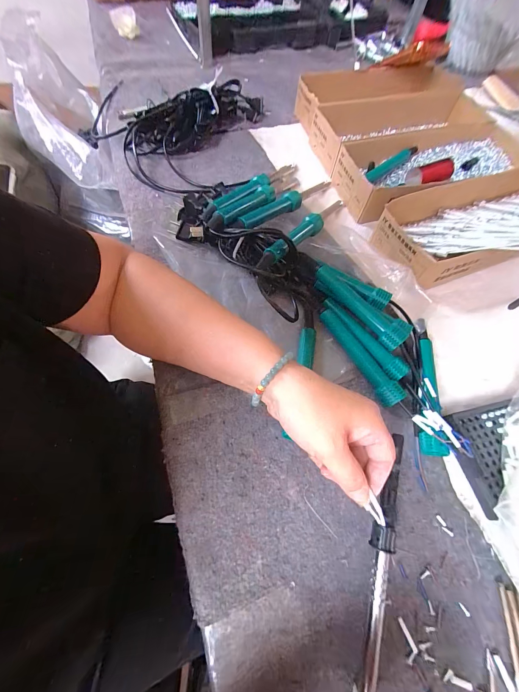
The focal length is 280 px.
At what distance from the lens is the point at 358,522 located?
24.4 cm

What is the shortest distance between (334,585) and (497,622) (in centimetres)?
12.6

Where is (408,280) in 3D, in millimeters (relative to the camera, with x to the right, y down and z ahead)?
(169, -74, 324)

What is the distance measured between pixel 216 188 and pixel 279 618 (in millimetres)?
475

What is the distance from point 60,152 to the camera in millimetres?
462

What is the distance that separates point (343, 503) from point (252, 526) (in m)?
0.082

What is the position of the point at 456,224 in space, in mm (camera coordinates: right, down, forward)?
(251, -154, 362)

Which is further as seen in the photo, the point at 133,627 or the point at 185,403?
the point at 133,627

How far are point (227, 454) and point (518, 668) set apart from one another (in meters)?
0.261

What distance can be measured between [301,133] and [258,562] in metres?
0.642

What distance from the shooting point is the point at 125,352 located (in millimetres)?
916

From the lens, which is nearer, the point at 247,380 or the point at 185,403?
the point at 247,380

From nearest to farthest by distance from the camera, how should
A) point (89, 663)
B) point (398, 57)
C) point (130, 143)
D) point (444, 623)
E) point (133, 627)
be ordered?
1. point (444, 623)
2. point (89, 663)
3. point (133, 627)
4. point (130, 143)
5. point (398, 57)

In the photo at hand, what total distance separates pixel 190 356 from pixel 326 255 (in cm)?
21.7

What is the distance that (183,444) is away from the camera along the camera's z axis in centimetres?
26.1

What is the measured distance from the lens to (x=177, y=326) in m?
0.247

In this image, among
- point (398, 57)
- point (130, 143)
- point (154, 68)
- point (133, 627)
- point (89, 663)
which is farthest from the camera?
point (154, 68)

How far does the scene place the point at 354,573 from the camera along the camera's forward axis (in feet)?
0.744

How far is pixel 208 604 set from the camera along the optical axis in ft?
0.698

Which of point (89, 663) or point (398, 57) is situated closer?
point (89, 663)

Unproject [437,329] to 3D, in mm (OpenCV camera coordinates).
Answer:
(206, -20, 329)

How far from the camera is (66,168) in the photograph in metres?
0.475

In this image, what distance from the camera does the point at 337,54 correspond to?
0.623 metres
